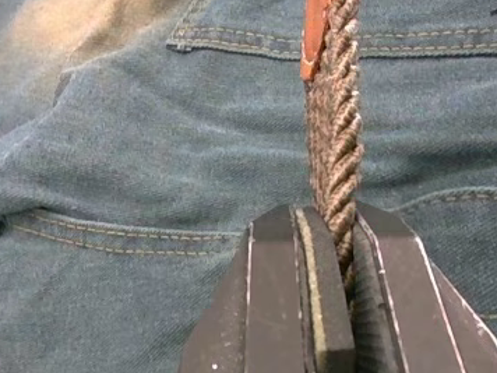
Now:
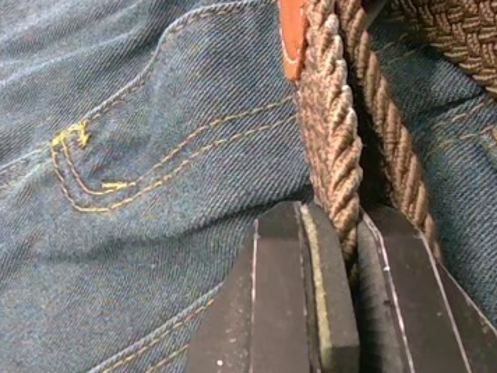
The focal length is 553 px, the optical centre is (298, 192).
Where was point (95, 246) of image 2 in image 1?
hidden
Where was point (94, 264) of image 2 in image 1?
out of view
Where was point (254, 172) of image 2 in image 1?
out of view
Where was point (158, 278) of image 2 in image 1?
out of view
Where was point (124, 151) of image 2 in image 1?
hidden
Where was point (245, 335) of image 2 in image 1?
on the gripper
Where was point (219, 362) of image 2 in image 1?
on the gripper
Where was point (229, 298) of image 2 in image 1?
on the gripper
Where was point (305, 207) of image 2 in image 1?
on the gripper
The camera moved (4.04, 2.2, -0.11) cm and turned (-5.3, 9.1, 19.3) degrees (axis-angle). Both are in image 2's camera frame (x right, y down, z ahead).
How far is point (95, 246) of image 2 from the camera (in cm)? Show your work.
In image 1: hidden, so can't triangulate
Depth ≈ 15.4 cm
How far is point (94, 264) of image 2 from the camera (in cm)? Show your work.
In image 1: out of view, so can't triangulate
Depth ≈ 15.6 cm
